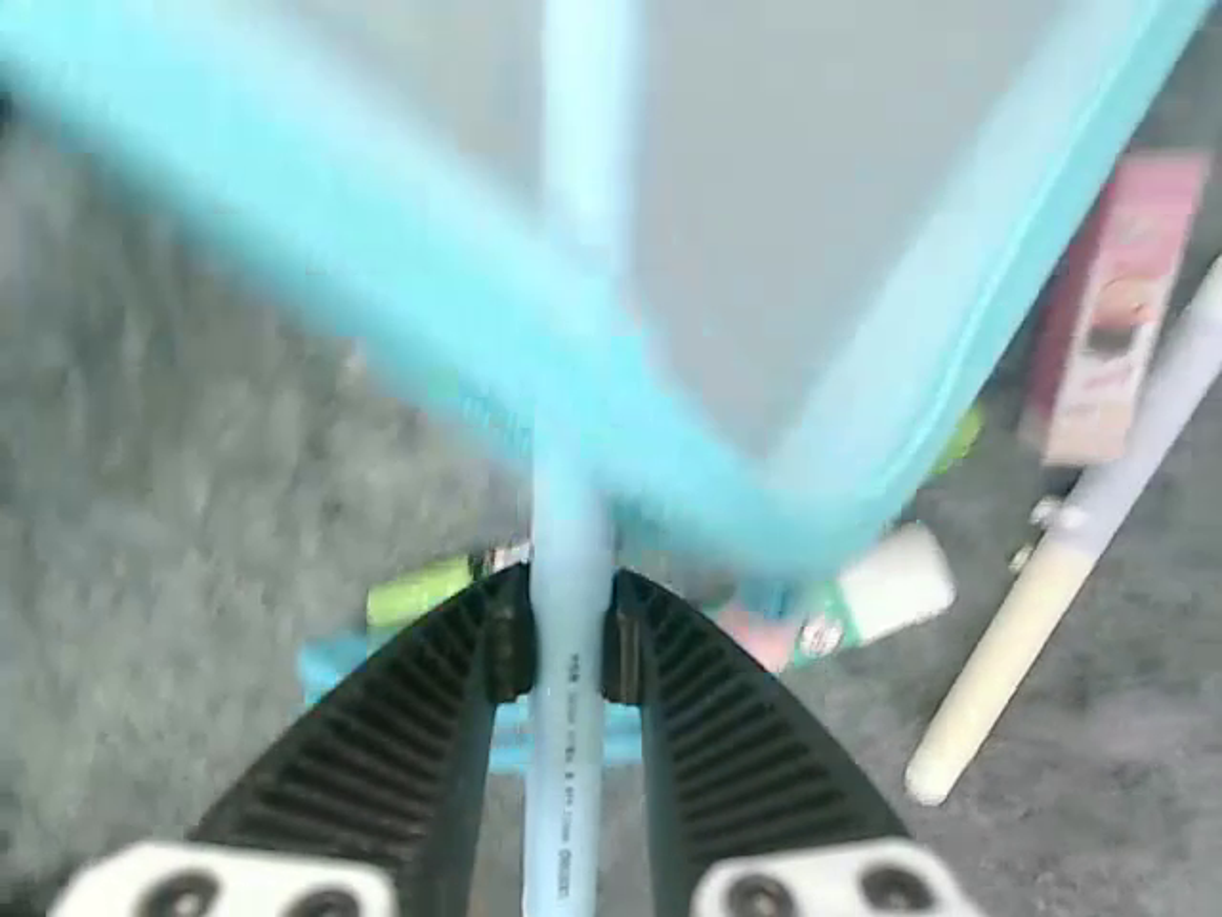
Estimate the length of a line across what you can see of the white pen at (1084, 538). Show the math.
Real size ≈ 1.3 cm
Opposite edges: (1054, 519), (1104, 551)
Size in the image = √((1104 − 1054)² + (551 − 519)²) = 59 px
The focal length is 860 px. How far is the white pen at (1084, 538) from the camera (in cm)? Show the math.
Distance = focal length × real size / size in the image = 860 × 1.3 / 59 = 18.9 cm
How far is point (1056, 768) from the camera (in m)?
0.22
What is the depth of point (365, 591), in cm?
20.6
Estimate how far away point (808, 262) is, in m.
0.18
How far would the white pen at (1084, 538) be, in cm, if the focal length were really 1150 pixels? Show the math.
Distance = focal length × real size / size in the image = 1150 × 1.3 / 59 = 25.3 cm
